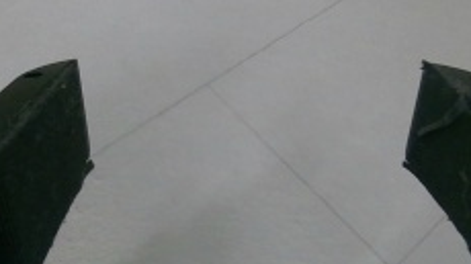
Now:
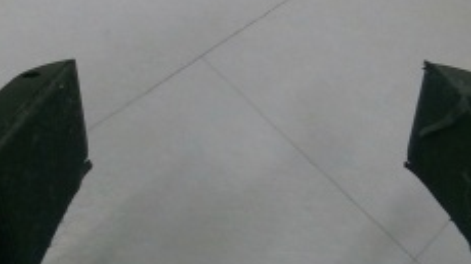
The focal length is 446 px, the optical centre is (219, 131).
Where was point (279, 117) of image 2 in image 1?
[275, 140]
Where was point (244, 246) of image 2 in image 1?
[239, 254]
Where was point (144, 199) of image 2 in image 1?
[152, 210]
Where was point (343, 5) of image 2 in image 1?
[336, 39]
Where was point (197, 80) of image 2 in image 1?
[202, 106]
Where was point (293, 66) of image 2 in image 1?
[289, 94]
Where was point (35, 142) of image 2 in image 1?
on the gripper
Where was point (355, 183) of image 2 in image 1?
[341, 200]
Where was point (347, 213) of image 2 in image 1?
[332, 227]
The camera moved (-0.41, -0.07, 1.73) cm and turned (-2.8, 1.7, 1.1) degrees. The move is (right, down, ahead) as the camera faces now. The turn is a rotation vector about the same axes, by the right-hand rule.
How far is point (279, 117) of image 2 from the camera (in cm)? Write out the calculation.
Match in image 1: (275, 140)
Lens distortion: small
With the camera's turn undone = (275, 140) rotated by (2.8, -1.7, -1.1) degrees = (262, 117)
Disparity in x = 262 - 279 = -17 px
Pixels from centre = 262 - 219 = 43 px
Depth = (focal length * move right - pixels from centre * move ahead) / disparity = (446 * (-0.41) - 43 * 1.73) / (-17) = (-182.86 - 74.39) / (-17) = -257.25 / (-17) = 15.1 cm
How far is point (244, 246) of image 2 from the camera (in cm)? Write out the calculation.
Match in image 1: (239, 254)
Lens distortion: small
With the camera's turn undone = (239, 254) rotated by (2.8, -1.7, -1.1) degrees = (228, 230)
Disparity in x = 228 - 244 = -16 px
Pixels from centre = 228 - 219 = 9 px
Depth = (focal length * move right - pixels from centre * move ahead) / disparity = (446 * (-0.41) - 9 * 1.73) / (-16) = (-182.86 - 15.57) / (-16) = -198.43 / (-16) = 12.4 cm
